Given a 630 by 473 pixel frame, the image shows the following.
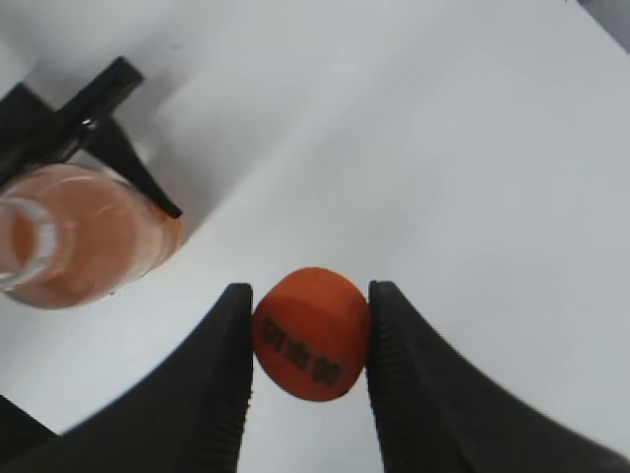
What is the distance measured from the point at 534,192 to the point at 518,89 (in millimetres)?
88

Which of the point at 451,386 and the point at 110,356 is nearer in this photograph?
the point at 451,386

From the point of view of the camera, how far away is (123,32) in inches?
15.11

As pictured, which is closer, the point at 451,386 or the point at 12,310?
the point at 451,386

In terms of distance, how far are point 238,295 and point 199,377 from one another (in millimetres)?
32

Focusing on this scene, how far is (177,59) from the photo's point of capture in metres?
0.39

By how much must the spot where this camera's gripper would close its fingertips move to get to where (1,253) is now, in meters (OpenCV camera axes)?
(-0.095, -0.015, 0.028)

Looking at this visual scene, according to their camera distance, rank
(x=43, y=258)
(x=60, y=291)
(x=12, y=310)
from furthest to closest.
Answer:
(x=12, y=310) → (x=60, y=291) → (x=43, y=258)

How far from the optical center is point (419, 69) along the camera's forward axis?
16.03 inches

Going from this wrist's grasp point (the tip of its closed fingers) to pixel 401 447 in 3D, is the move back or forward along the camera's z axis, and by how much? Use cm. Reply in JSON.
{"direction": "back", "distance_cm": 3.7}

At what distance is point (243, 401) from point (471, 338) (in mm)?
336

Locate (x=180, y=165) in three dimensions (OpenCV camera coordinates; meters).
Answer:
(-0.109, -0.044, 0.387)

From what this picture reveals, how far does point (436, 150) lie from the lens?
404 millimetres

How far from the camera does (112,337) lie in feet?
1.23

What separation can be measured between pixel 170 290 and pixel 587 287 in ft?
1.12

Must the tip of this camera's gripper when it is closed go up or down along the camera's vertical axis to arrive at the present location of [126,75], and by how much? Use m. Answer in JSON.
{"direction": "up", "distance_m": 0.119}

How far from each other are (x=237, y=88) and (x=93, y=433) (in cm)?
35.7

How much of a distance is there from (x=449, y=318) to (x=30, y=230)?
0.33m

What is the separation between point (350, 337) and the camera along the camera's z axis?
104mm

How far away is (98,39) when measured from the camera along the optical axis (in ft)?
1.25

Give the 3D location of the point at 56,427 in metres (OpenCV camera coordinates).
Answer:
(-0.198, 0.158, 0.370)

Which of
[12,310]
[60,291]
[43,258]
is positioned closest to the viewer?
[43,258]

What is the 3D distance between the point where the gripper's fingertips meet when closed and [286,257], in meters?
0.27

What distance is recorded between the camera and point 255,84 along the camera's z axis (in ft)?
1.30

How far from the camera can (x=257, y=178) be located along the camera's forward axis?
0.39 meters

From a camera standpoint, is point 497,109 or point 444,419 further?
point 497,109

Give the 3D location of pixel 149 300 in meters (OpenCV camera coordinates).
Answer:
(-0.131, 0.063, 0.379)
